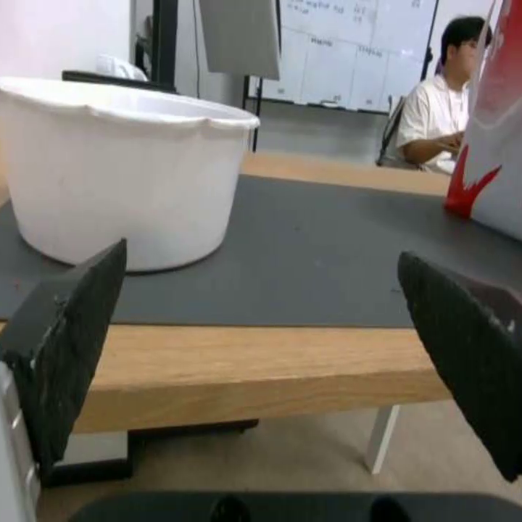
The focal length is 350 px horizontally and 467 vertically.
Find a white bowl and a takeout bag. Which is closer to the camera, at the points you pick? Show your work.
White bowl: pixel (109, 162), depth ≈ 24.0 cm
Takeout bag: pixel (515, 178), depth ≈ 47.9 cm
Compare the depths: 24.0 < 47.9
Closer to the camera: white bowl
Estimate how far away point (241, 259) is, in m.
0.342
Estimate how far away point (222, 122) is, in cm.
26.3
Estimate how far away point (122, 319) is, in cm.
24.7
